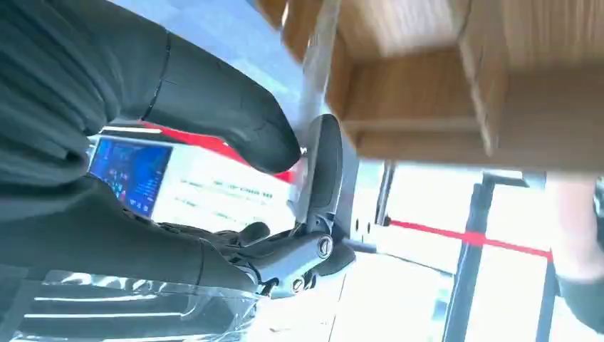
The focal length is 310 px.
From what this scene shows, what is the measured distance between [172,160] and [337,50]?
504.6 centimetres

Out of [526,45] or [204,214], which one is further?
[204,214]

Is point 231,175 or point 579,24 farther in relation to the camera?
point 231,175

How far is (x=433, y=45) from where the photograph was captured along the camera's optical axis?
0.644 feet

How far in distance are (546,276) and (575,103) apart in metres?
3.36

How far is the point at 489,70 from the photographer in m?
0.15

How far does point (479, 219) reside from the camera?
3060mm

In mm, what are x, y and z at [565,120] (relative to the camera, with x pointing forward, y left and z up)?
(162, -140, 28)

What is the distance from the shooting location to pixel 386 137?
23.1cm

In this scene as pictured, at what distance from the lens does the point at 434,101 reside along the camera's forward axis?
7.47 inches

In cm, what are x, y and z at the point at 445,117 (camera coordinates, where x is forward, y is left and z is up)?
(18.1, -8.5, 3.3)

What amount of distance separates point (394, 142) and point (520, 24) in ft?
0.32

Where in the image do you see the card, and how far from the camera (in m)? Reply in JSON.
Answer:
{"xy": [214, 193], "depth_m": 3.935}

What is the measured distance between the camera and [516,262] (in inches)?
111.49

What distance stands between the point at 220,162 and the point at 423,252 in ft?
8.79

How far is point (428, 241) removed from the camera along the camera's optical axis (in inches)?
131.38

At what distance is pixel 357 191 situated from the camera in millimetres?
1300

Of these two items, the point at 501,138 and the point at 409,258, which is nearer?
the point at 501,138
